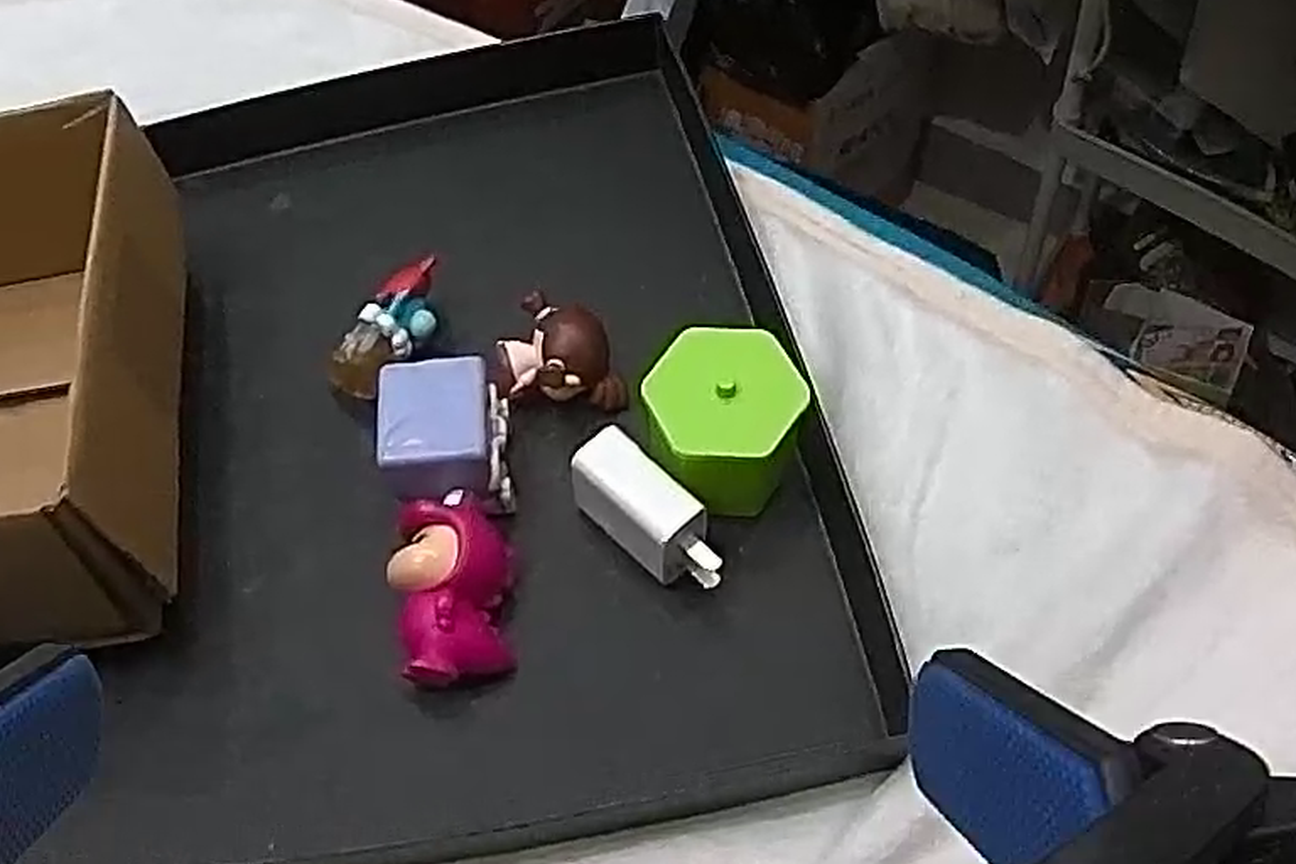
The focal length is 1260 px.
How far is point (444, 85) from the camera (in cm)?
55.5
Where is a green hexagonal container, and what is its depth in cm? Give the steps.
Position in the image: (723, 400)
Edge pixels: (661, 357), (787, 458)
Apparent span = √((787 − 661)² + (458 − 357)²) = 161 px
Real span ≈ 5.5 cm
Depth = focal length × real span / apparent span = 1260 × 5.5 / 161 = 43.0 cm
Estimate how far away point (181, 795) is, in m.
0.387
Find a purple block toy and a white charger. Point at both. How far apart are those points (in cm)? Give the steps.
Purple block toy: at (432, 431), depth ≈ 41.7 cm
White charger: at (638, 507), depth ≈ 40.0 cm
Offset in the image plane ≈ 7.1 cm
Depth offset = 41.7 − 40.0 = 1.7 cm
Straight-line distance = √(offset in the image plane² + depth offset²) = √(7.1² + 1.7²) = 7.3 cm
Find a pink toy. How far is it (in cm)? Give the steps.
Position in the image: (451, 567)
Edge pixels: (447, 500), (453, 684)
Apparent span = √((453 − 447)² + (684 − 500)²) = 184 px
Real span ≈ 5.9 cm
Depth = focal length × real span / apparent span = 1260 × 5.9 / 184 = 40.4 cm
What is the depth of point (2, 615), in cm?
39.1
